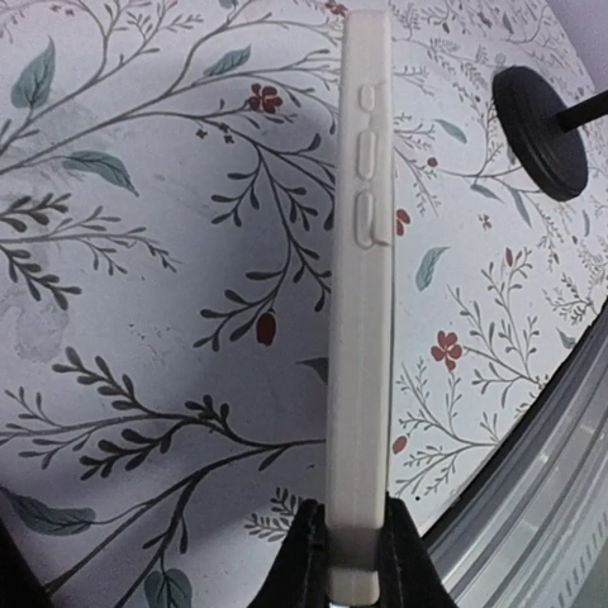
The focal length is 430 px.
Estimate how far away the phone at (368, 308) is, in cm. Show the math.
True span ≈ 1.1 cm
Opposite edges: (331, 307), (391, 309)
Span in pixels = √((391 − 331)² + (309 − 307)²) = 60 px
Depth = focal length × true span ÷ span in pixels = 430 × 1.1 ÷ 60 = 7.9 cm
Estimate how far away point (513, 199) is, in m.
0.250
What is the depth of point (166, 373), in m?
0.118
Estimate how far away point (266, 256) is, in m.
0.145
